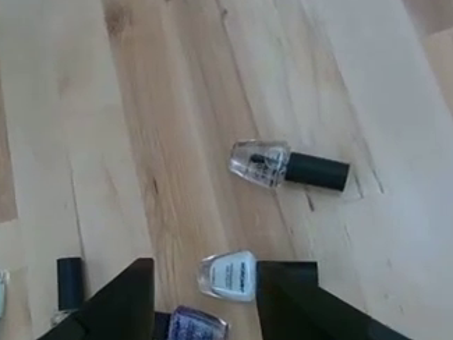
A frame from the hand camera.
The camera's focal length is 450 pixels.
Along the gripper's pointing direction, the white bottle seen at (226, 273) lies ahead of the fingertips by 0.112 m.
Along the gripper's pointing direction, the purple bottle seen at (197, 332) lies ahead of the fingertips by 0.102 m.
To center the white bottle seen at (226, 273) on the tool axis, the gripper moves 0.022 m to the right and 0.064 m down.
